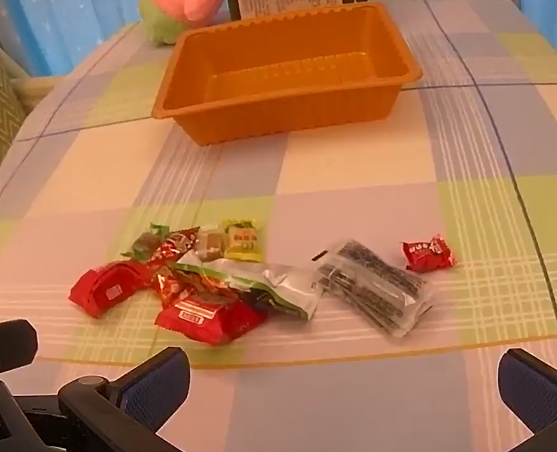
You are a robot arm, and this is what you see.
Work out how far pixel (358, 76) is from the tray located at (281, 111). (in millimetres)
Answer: 147 millimetres
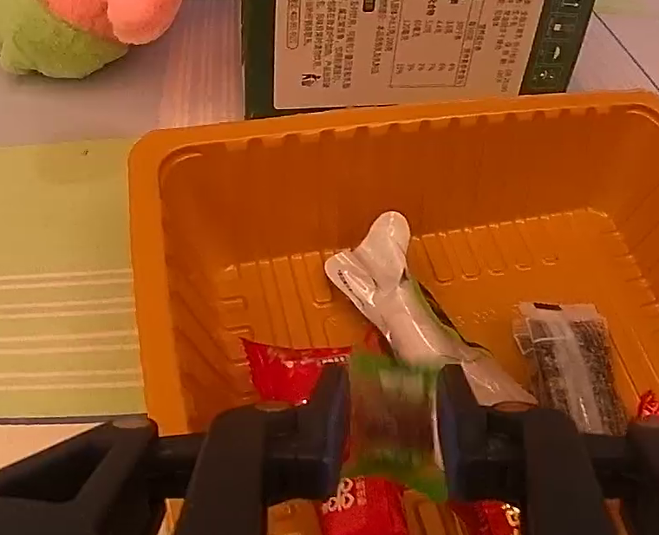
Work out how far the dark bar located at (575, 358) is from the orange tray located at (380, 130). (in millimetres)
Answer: 131 millimetres
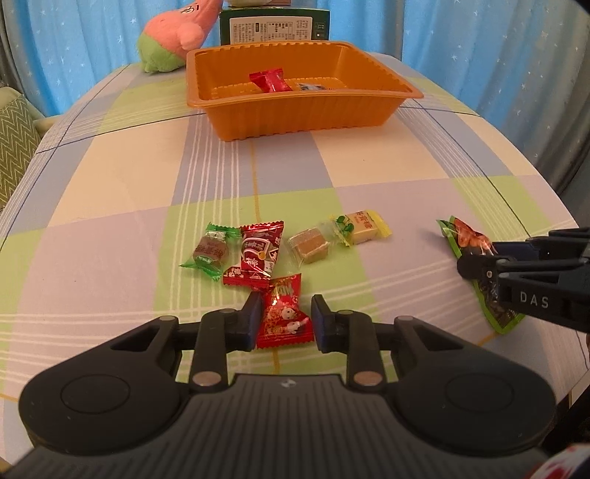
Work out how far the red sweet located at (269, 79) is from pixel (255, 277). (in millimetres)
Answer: 283 millimetres
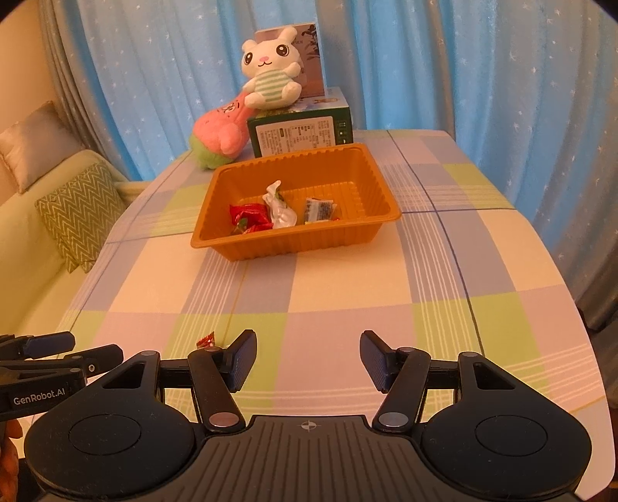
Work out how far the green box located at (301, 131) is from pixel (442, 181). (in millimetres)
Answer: 289 millimetres
